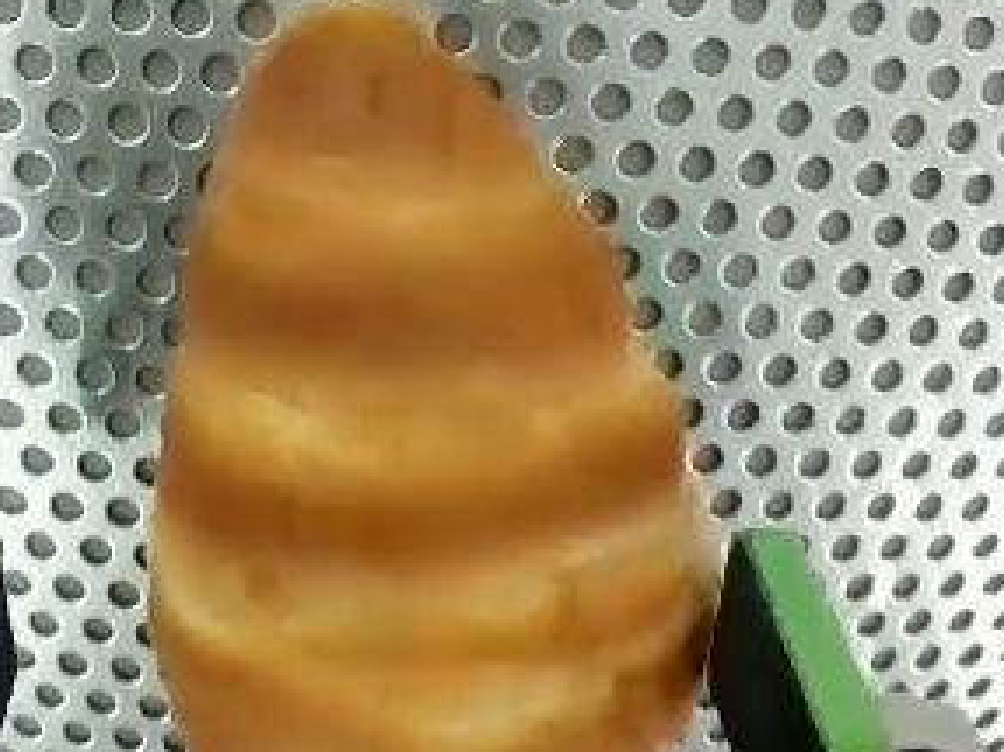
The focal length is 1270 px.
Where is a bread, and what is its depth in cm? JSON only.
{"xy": [439, 582], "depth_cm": 12.5}
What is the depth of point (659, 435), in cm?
13.6
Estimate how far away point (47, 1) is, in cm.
15.3
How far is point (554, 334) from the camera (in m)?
0.130
